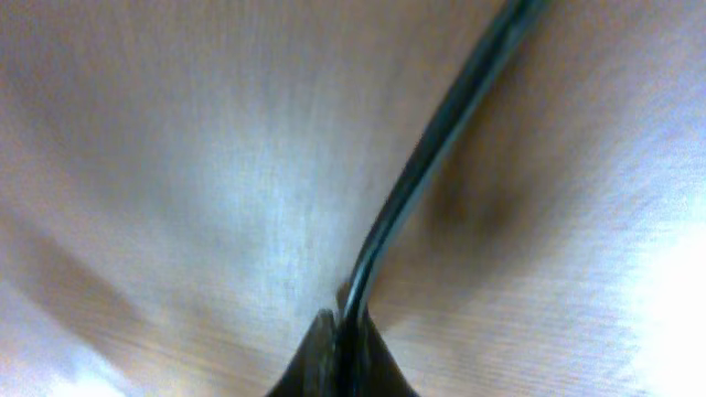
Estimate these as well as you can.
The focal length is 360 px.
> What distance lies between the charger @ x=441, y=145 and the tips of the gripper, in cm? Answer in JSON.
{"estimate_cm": 5.7}
